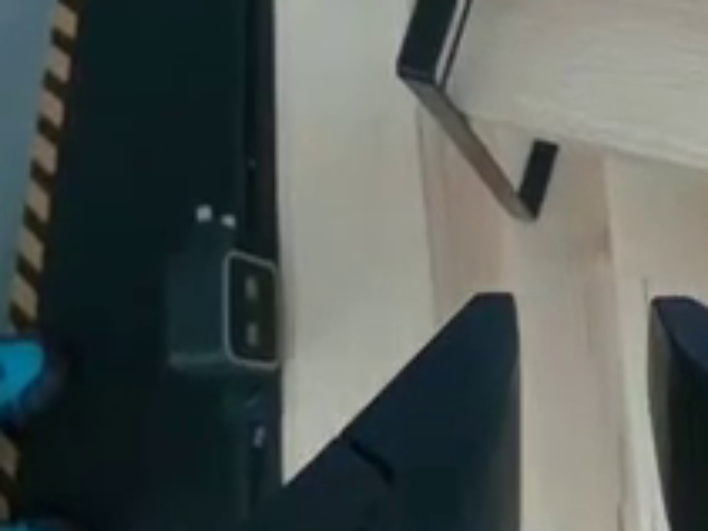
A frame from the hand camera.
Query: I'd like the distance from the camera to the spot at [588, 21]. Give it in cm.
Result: Close to 30 cm.
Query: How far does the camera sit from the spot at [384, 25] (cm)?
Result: Around 48 cm.
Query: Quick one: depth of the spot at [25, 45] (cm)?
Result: The depth is 154 cm.
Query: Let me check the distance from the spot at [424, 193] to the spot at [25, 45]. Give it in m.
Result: Somewhere around 1.21 m.
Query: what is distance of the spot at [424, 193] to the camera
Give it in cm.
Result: Maybe 46 cm.
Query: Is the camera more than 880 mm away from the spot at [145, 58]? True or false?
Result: true
